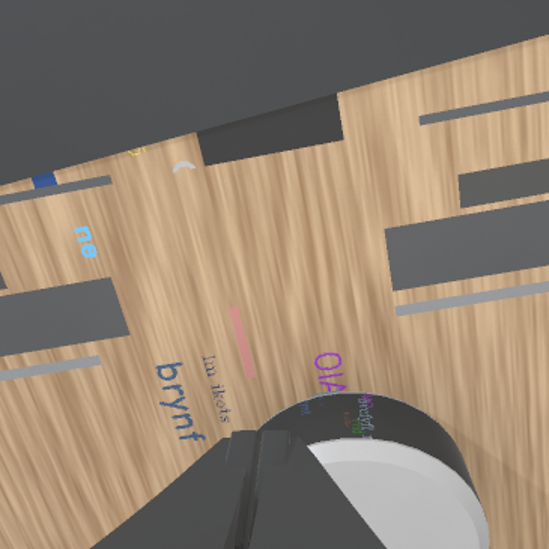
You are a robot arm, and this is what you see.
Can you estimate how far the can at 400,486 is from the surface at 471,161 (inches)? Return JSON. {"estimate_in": 3.8}
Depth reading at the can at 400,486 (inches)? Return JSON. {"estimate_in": 5.9}
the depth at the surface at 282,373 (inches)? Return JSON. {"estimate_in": 7.2}
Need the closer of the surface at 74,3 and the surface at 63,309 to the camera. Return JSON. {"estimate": "surface at 74,3"}
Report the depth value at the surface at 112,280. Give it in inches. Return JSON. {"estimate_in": 6.9}
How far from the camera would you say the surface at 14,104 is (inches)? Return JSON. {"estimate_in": 6.3}
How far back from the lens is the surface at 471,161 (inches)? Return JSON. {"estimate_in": 6.1}
